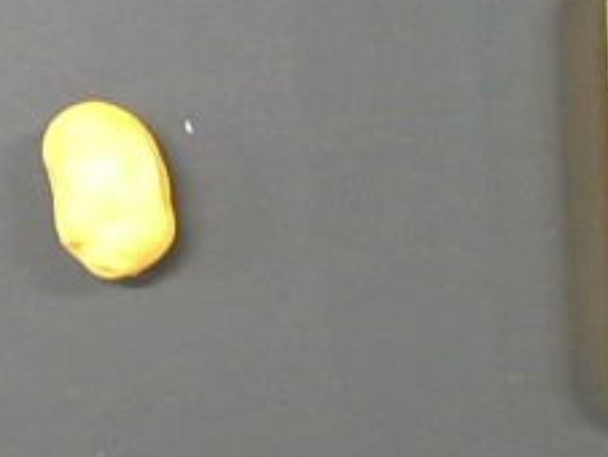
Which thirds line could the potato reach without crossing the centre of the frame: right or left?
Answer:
Left
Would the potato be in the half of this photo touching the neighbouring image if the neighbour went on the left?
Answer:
Yes
